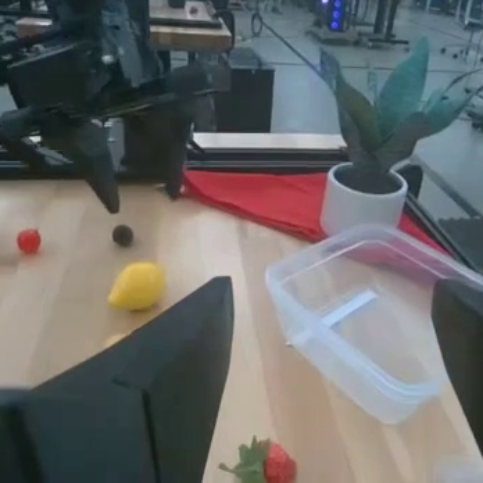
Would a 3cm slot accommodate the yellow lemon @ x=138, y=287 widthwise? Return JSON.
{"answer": false}

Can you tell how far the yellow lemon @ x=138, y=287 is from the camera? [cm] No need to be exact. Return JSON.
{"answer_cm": 41}

